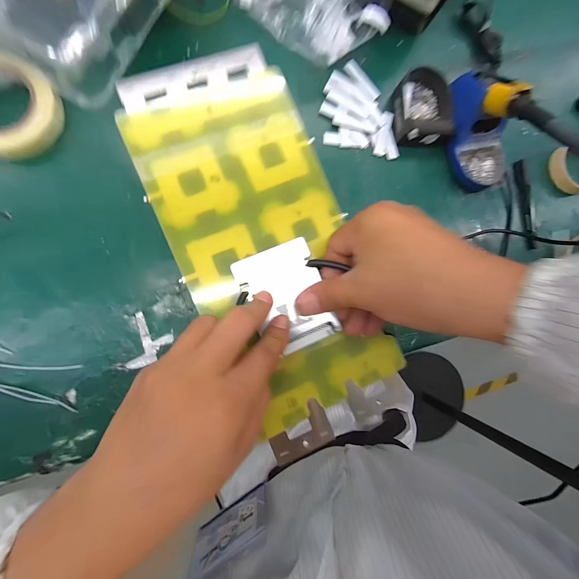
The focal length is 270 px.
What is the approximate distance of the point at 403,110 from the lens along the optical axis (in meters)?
0.378

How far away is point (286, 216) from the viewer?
22.9 cm

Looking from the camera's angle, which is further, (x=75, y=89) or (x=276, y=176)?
(x=75, y=89)

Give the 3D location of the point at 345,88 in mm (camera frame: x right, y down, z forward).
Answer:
(79, -285, 387)

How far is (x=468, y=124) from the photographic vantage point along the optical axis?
37.0 cm

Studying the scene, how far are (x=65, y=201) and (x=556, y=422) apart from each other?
0.769 metres

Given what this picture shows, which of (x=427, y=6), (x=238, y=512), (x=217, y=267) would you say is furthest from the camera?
(x=427, y=6)

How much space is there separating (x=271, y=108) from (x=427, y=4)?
31.6 cm

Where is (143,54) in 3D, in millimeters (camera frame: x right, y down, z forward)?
(-183, -293, 341)

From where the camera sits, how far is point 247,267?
210 mm

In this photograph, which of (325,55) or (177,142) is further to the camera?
(325,55)

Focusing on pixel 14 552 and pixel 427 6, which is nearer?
pixel 14 552

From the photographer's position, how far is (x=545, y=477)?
0.447 metres

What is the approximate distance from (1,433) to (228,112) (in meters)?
0.425

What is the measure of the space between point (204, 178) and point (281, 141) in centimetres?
7.2

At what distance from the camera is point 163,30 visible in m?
0.342

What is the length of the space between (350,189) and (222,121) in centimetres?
21.8

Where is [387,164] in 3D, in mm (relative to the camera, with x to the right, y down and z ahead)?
(143, -181, 397)

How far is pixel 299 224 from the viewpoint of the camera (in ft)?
0.753

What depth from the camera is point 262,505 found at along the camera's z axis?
1.008ft

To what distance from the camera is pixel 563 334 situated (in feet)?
0.377

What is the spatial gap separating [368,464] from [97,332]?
358 millimetres

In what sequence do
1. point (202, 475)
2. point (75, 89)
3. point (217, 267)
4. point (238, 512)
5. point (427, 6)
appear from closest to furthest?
1. point (202, 475)
2. point (217, 267)
3. point (75, 89)
4. point (238, 512)
5. point (427, 6)
